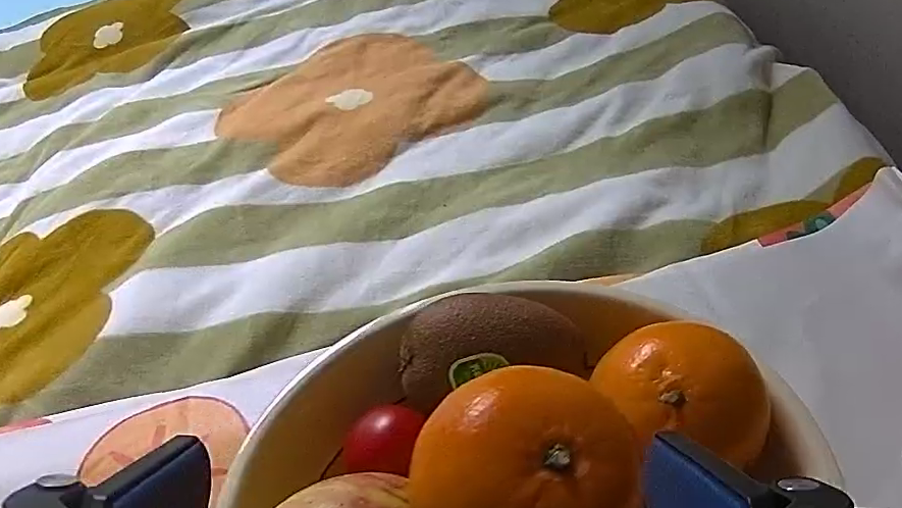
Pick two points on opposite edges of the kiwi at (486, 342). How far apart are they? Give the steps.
Actual span ≈ 6.3 cm
Edges: (398, 365), (572, 321)
Span in the image = √((572 - 398)² + (365 - 321)²) = 179 px
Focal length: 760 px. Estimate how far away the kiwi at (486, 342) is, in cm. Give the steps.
Depth = focal length × actual span / span in the image = 760 × 6.3 / 179 = 26.7 cm
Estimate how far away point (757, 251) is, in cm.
33.3
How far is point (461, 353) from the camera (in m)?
0.25
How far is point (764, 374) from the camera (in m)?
0.24
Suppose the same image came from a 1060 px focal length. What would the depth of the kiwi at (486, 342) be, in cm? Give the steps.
Depth = focal length × actual span / span in the image = 1060 × 6.3 / 179 = 37.3 cm
